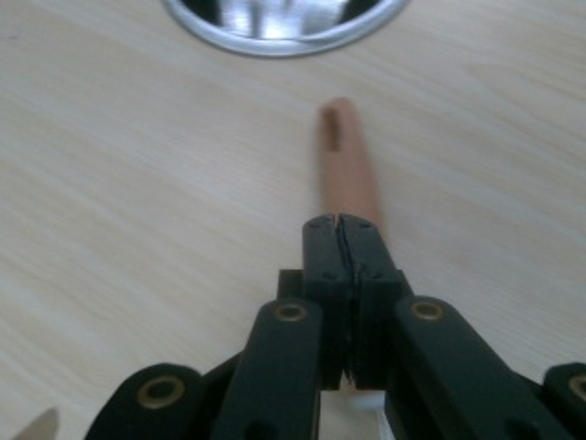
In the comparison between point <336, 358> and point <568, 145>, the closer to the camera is point <336, 358>.
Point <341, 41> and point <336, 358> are 17.0 cm apart.
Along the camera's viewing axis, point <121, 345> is 16.3 cm out.
